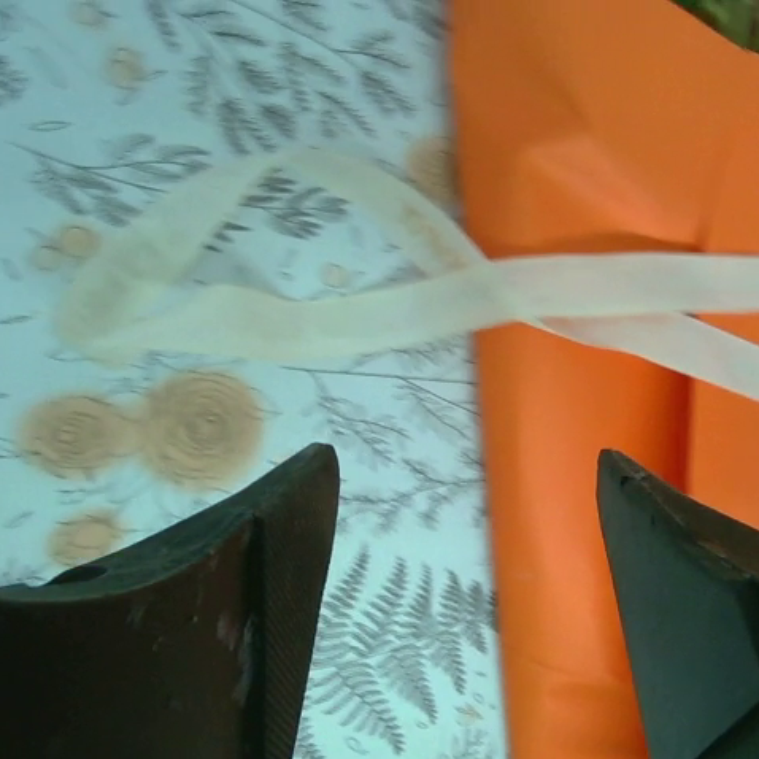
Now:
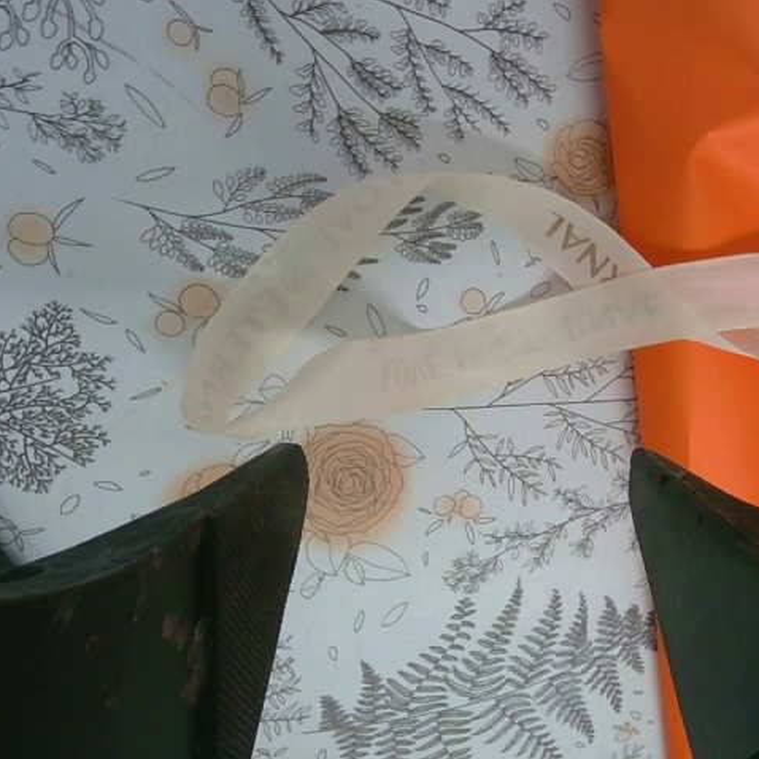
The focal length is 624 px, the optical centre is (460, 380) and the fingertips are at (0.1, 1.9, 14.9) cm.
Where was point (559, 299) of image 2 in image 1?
[415, 285]
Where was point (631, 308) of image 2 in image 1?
[473, 294]
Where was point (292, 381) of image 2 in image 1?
[163, 325]
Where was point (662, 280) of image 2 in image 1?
[499, 272]
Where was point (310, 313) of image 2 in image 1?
[184, 266]
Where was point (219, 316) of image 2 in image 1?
[98, 259]
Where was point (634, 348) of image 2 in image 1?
[476, 330]
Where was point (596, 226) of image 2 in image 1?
[444, 222]
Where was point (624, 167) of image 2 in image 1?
[468, 174]
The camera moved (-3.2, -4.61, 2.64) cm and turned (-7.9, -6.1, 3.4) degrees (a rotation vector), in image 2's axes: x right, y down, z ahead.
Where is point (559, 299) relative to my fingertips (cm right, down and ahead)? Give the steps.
In image 1: (415, 285)
Lens distortion: small
Without the rotation = (415, 285) rotated by (7.9, 6.1, -3.4) degrees = (473, 196)
Disparity in y = 196 - 299 = -103 px
Pixels from centre = 196 - 380 = -184 px
Depth = (focal length × move down - pixels from centre × move ahead) / disparity = (624 × (-4.61) - (-184) × 2.64) / (-103) = (-2876.64 - (-485.76)) / (-103) = -2390.88 / (-103) = 23.2 cm
Right of the camera = (x - centre x) × depth / focal length = (559 - 460) × 23.2 / 624 = 3.7 cm
Down from the camera = (y - centre y) × depth / focal length = (299 - 380) × 23.2 / 624 = -3.0 cm
From the fingertips = (right, down, depth) - fingertips = (3.7, -3.0, 23.2) - (0.1, 1.9, 14.9) = (3.6, -4.9, 8.3) cm
Between the fingers? no
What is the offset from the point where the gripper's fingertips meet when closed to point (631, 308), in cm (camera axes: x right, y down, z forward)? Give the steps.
In image 1: (473, 294)
Lens distortion: small
Without the rotation = (473, 294) rotated by (7.9, 6.1, -3.4) degrees = (533, 200)
Disparity in y = 200 - 308 = -108 px
Pixels from centre = 200 - 380 = -180 px
Depth = (focal length × move down - pixels from centre × move ahead) / disparity = (624 × (-4.61) - (-180) × 2.64) / (-108) = (-2876.64 - (-475.2)) / (-108) = -2401.44 / (-108) = 22.2 cm
Right of the camera = (x - centre x) × depth / focal length = (631 - 460) × 22.2 / 624 = 6.1 cm
Down from the camera = (y - centre y) × depth / focal length = (308 - 380) × 22.2 / 624 = -2.6 cm
From the fingertips = (right, down, depth) - fingertips = (6.1, -2.6, 22.2) - (0.1, 1.9, 14.9) = (6.0, -4.5, 7.3) cm
Between the fingers? no
